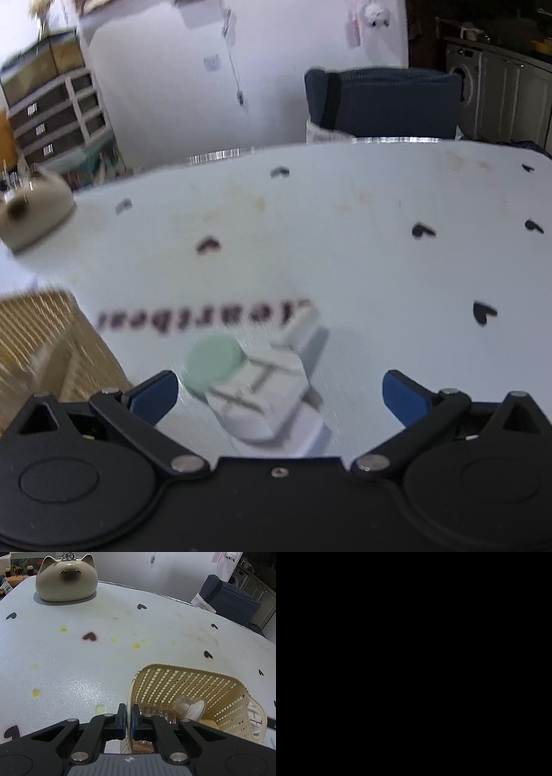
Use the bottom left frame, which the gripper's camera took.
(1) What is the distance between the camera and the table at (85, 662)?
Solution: 29.2 cm.
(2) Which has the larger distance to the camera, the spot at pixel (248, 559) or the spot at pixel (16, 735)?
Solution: The spot at pixel (248, 559).
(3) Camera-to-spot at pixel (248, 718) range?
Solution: 20.2 cm.
